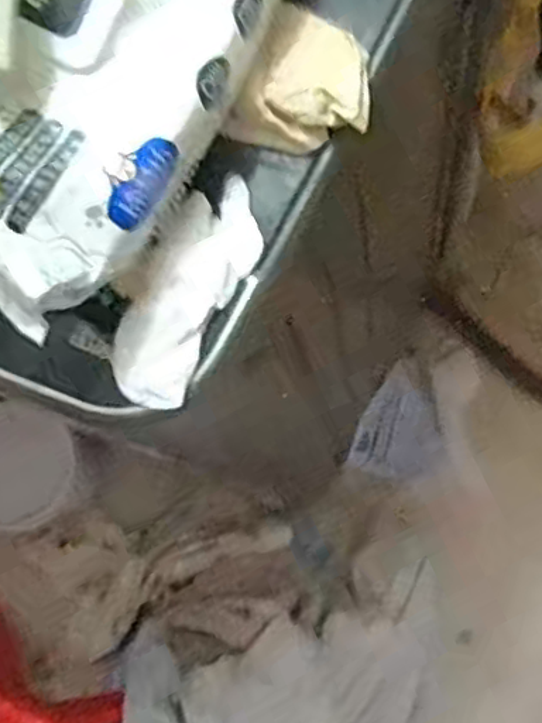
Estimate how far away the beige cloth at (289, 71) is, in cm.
38.4
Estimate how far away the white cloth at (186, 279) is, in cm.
37.4
